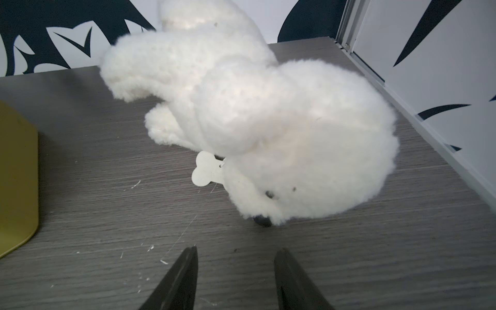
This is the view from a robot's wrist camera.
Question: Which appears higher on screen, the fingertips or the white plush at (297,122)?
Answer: The white plush at (297,122).

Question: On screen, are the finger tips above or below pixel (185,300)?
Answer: Above.

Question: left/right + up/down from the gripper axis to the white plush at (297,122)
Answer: Right 0.027 m; up 0.065 m.

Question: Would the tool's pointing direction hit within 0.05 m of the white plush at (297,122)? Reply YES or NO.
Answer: NO.

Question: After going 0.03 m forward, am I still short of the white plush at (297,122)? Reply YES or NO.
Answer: NO.

